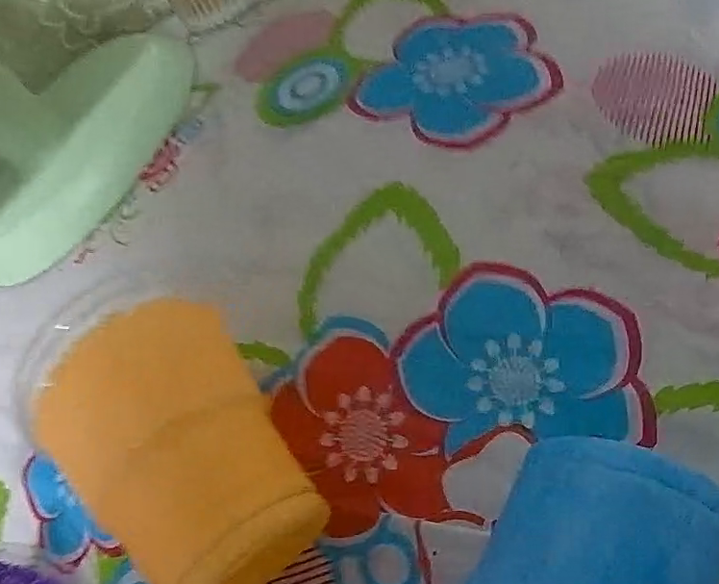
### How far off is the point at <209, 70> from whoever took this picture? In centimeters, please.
about 31.4 cm

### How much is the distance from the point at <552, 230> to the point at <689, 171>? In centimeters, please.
about 5.6 cm

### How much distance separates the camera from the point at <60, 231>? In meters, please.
about 0.284 m

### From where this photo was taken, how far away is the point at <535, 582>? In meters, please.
about 0.094 m

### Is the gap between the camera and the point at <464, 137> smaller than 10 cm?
no

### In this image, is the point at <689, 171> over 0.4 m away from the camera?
no

